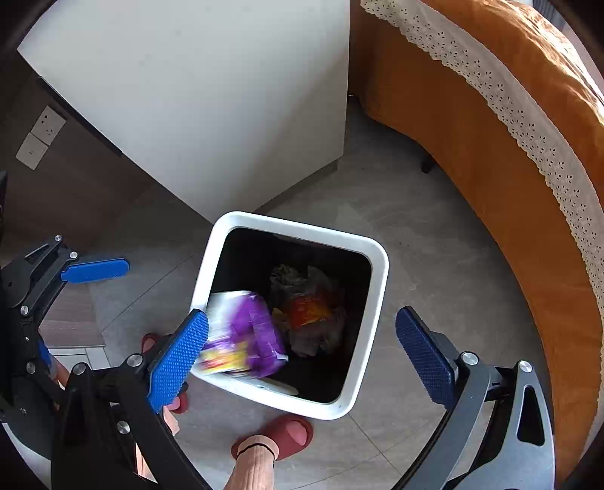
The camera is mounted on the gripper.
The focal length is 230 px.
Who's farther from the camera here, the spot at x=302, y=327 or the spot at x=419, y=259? the spot at x=419, y=259
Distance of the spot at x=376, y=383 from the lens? 45.2 centimetres
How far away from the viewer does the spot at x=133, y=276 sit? 58.4 centimetres
